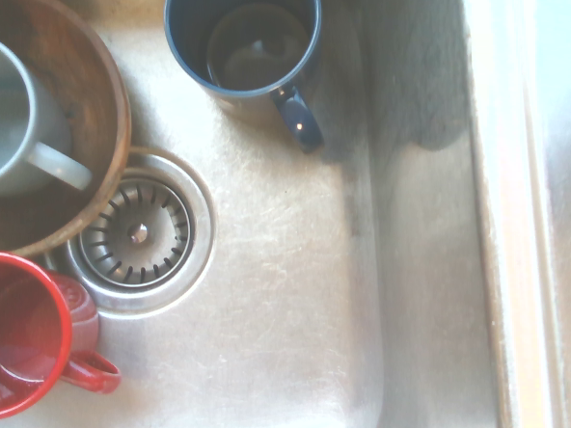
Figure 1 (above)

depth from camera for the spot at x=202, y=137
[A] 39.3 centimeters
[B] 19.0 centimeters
[A]
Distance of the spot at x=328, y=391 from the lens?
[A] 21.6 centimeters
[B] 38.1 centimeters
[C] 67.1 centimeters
[B]
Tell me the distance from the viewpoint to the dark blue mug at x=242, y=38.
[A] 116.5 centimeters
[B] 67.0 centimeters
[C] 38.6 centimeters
[C]
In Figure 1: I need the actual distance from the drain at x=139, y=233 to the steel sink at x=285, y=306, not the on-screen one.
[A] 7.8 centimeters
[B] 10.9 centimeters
[B]
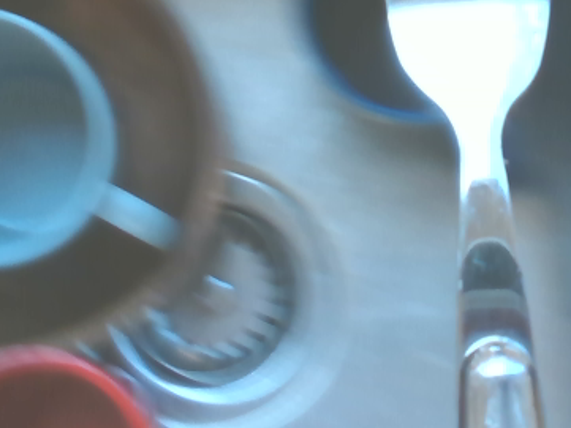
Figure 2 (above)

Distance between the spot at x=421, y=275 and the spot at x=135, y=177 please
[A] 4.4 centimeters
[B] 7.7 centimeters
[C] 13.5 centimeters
[C]
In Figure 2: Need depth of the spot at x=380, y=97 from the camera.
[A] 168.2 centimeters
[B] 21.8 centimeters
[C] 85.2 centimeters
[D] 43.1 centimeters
[D]
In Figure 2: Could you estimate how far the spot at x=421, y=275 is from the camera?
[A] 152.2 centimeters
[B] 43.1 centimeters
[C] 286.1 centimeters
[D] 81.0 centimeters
[B]
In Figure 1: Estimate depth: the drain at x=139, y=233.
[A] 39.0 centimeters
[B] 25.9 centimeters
[A]
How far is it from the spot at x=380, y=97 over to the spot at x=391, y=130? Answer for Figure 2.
1.6 centimeters
